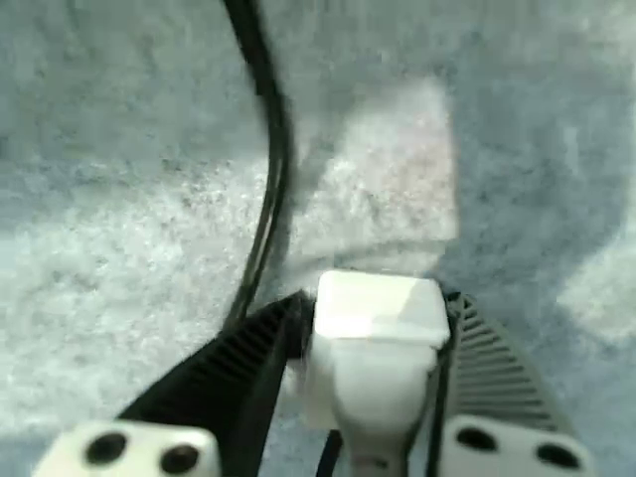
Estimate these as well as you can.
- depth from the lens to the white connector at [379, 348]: 0.100 meters
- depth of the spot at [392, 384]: 0.095 meters
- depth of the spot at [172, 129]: 0.083 meters
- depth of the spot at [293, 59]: 0.075 meters
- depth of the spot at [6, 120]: 0.083 meters
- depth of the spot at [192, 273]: 0.102 meters
